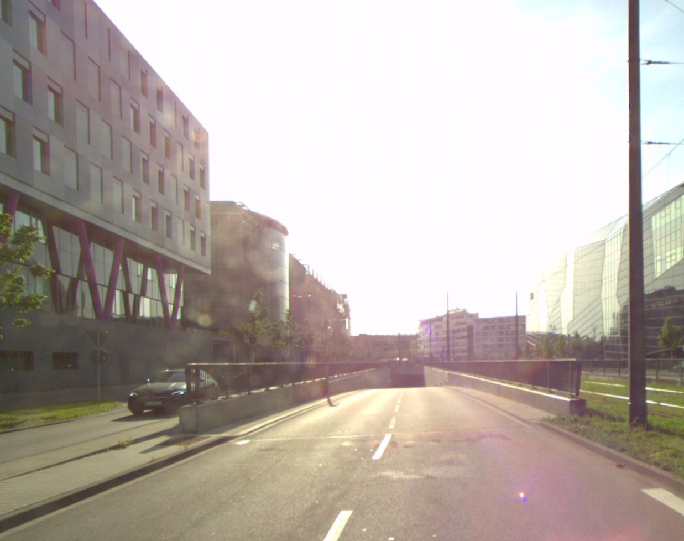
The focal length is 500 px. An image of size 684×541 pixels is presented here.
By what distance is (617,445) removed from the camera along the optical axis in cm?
754

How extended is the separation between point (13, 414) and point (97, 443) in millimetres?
9793

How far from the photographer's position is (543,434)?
10.0m

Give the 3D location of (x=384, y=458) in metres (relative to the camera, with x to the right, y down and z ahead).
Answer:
(0.75, 3.33, 8.58)

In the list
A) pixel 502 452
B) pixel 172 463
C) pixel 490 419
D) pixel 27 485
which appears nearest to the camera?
pixel 27 485

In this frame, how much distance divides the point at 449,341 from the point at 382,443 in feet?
162

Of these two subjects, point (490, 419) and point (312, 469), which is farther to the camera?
point (490, 419)

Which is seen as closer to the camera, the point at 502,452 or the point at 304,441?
the point at 502,452

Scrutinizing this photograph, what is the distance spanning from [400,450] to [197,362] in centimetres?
5030

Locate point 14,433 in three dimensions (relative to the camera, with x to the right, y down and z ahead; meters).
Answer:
(-8.31, 4.41, 14.74)

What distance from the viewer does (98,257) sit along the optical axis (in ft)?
147

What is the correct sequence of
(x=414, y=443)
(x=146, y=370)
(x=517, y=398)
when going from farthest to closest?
(x=146, y=370) → (x=517, y=398) → (x=414, y=443)

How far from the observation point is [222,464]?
9138mm

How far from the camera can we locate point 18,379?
33.0 meters

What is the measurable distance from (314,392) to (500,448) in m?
18.5

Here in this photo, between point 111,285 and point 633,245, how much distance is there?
136 ft

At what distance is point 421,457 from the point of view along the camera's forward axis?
8.49m

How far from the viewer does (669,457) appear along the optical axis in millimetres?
6502

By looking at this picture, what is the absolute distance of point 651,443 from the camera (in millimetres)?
7509

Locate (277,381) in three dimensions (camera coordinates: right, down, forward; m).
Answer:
(-2.39, 4.47, 20.50)

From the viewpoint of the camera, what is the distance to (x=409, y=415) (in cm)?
1580

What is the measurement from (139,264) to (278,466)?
4584cm

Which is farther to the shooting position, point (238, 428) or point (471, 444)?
point (238, 428)
